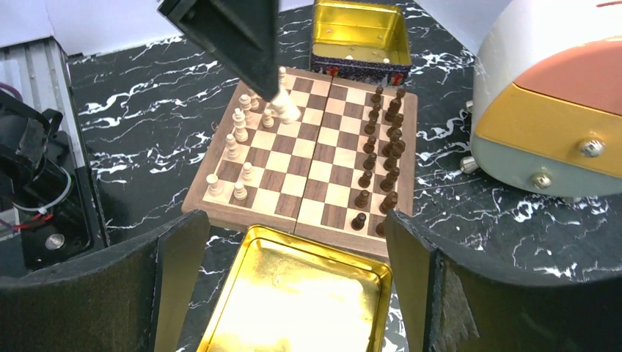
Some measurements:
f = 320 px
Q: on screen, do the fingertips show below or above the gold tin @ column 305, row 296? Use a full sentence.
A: The fingertips appear above the gold tin @ column 305, row 296 in the image.
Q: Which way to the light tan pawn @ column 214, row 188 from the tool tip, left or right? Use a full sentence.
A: In this image, the light tan pawn @ column 214, row 188 sits on the gripper's left.
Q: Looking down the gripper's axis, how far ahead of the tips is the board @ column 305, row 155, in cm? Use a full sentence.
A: Moving straight along its axis, the tool tip reaches the level of the board @ column 305, row 155 after 22.8 cm.
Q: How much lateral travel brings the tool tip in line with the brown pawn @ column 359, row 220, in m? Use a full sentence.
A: In the left-right direction, the brown pawn @ column 359, row 220 is displaced from the claw by 0.067 m to the right.
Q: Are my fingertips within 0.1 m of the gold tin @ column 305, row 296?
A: No.
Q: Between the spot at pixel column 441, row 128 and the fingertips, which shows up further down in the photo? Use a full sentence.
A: In the photo, the fingertips appear further down.
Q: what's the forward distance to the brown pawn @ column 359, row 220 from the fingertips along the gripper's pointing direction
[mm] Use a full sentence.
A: Ignoring sideways offset, the brown pawn @ column 359, row 220 is ahead of the fingertips along the gripper's pointing direction by 122 mm.
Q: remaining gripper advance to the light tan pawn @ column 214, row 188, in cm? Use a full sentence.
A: Along where the gripper points, the separation between its tips and the light tan pawn @ column 214, row 188 is 16.3 cm.
